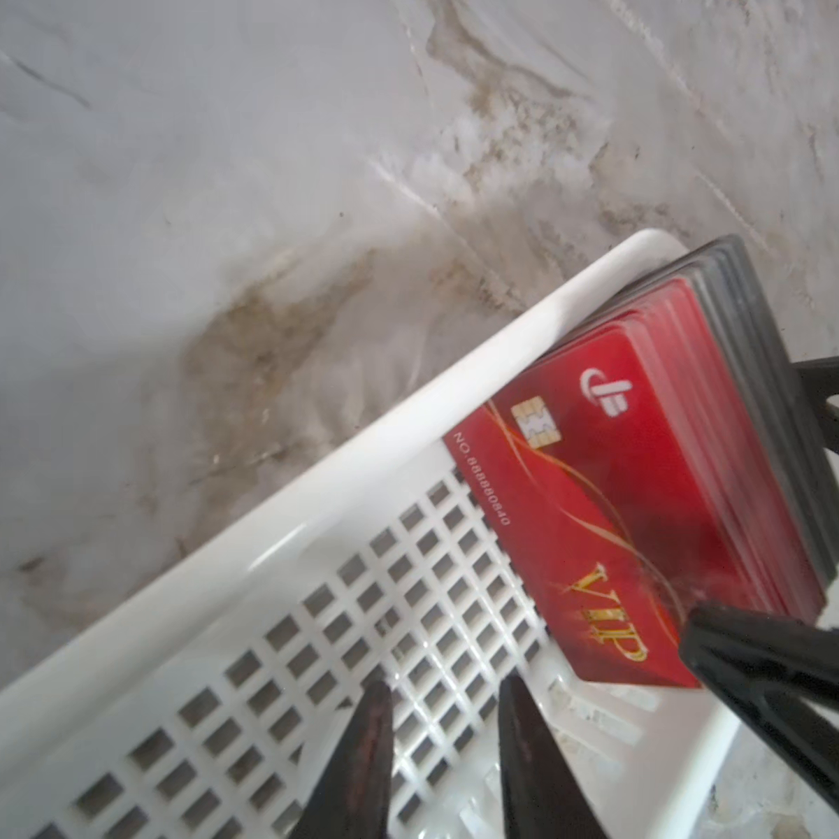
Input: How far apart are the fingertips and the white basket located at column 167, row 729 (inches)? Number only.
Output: 2.1
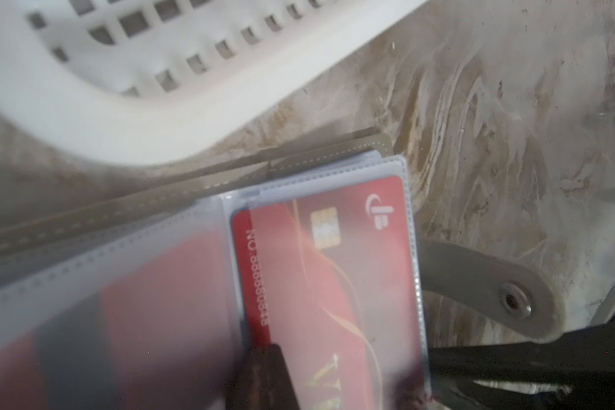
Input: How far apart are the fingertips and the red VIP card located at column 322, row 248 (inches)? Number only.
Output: 1.4
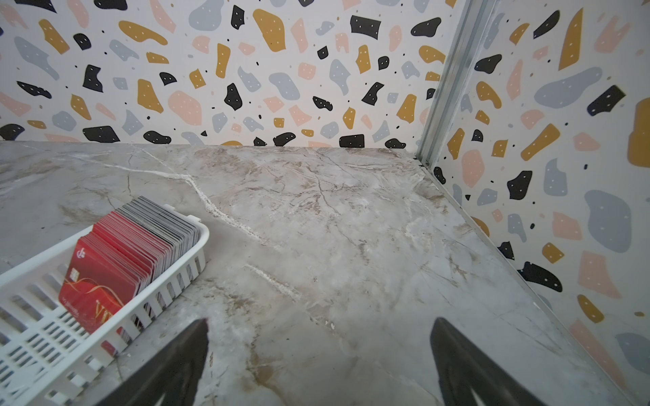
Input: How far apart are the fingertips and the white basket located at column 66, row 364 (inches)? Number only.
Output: 6.1
